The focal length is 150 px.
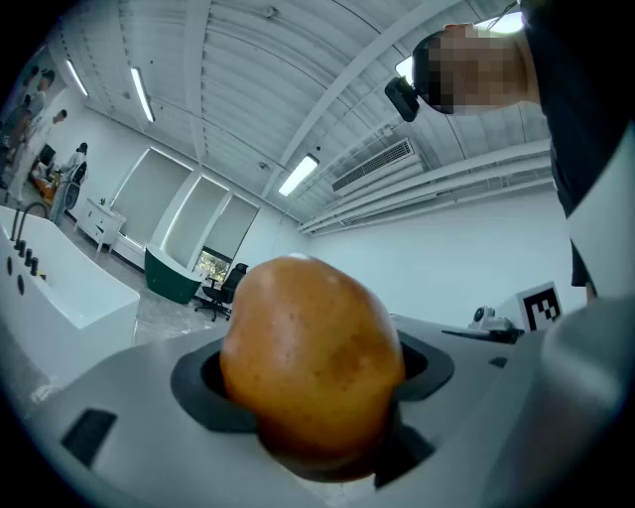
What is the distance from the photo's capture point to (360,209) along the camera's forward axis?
220.3 centimetres

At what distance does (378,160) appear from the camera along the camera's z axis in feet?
4.824

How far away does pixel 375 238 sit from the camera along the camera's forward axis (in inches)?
87.69

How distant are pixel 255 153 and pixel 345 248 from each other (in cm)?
231.6

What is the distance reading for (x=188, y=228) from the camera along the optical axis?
261.4 cm

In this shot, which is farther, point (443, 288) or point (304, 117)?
point (304, 117)

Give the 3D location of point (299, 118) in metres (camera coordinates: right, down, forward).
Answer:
(-0.225, -1.574, 1.417)

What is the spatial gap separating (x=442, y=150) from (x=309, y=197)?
2.387 meters

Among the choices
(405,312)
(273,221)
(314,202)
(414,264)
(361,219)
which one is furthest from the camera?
(273,221)

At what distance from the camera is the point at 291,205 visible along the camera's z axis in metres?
3.541

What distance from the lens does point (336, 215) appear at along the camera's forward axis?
2785mm

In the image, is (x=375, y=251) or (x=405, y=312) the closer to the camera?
(x=405, y=312)

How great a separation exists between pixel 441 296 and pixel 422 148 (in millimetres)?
1567

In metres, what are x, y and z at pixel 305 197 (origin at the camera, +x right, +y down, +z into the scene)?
(-0.276, -1.132, 3.042)

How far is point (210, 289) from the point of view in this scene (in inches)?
96.40

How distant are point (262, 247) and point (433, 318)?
3.390 metres

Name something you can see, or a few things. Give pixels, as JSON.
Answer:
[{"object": "orange food", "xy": [313, 362]}]

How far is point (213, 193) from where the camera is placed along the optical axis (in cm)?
291.1
